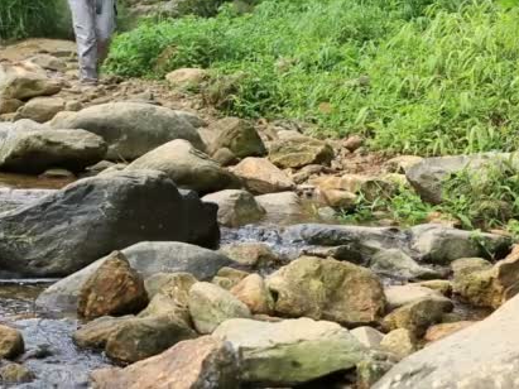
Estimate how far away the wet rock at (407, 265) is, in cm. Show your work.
Endpoints: (375, 252), (441, 276)
Physical size ~ 29.8 cm
Apparent size = sqrt((441 - 375)**2 + (276 - 252)**2) = 70 px
Focal length ~ 1130 px
Depth = focal length * physical size / apparent size = 1130 * 29.8 / 70 = 481.1 cm
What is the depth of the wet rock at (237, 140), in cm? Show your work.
Endpoints: (207, 148), (266, 148)
Physical size ~ 36.3 cm
Apparent size = 266 - 207 = 59 px
Depth = focal length * physical size / apparent size = 1130 * 36.3 / 59 = 695.2 cm
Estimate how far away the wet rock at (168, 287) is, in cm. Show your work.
Endpoints: (144, 281), (189, 289)
Physical size ~ 17.1 cm
Apparent size = sqrt((189 - 144)**2 + (289 - 281)**2) = 46 px
Depth = focal length * physical size / apparent size = 1130 * 17.1 / 46 = 420.1 cm
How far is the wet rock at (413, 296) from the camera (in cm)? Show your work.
Endpoints: (387, 307), (450, 300)
Physical size ~ 23.8 cm
Apparent size = sqrt((450 - 387)**2 + (307 - 300)**2) = 63 px
Depth = focal length * physical size / apparent size = 1130 * 23.8 / 63 = 426.9 cm
